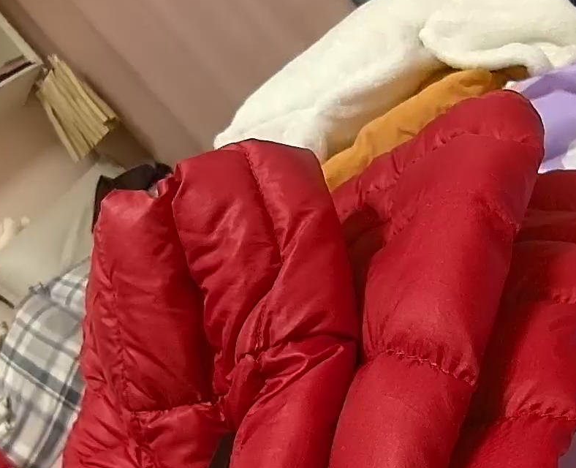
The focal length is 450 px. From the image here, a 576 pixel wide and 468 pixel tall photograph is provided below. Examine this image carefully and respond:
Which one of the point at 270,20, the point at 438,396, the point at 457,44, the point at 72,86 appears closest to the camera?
the point at 438,396

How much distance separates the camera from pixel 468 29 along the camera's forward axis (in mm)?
398

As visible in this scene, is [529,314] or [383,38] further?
[383,38]

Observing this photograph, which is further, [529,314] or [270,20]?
[270,20]

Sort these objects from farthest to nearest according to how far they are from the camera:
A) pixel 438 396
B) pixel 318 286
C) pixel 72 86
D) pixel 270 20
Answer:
pixel 72 86, pixel 270 20, pixel 318 286, pixel 438 396

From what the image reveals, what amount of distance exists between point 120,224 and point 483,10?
436mm

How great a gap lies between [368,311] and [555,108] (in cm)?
33.4

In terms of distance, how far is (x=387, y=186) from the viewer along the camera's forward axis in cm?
12.7

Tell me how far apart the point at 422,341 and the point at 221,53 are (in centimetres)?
136.5

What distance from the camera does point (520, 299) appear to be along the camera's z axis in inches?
3.52

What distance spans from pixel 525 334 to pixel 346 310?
0.038 metres

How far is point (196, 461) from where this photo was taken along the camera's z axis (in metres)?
0.103

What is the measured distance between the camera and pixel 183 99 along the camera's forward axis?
144.6 centimetres

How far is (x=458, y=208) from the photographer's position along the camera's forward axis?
0.291 ft

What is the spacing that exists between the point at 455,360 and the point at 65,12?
1732 mm

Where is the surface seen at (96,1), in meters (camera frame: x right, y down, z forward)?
(-0.644, -0.809, 1.292)

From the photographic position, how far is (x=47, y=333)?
0.928m

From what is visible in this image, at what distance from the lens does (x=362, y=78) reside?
17.87 inches

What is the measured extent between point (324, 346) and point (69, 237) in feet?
4.571

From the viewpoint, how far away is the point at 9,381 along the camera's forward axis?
81.1 centimetres

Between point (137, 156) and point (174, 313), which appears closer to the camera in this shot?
point (174, 313)

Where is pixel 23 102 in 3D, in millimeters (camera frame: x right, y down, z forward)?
(-1036, -570, 1531)

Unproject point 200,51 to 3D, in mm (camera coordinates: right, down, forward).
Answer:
(-272, -572, 1313)
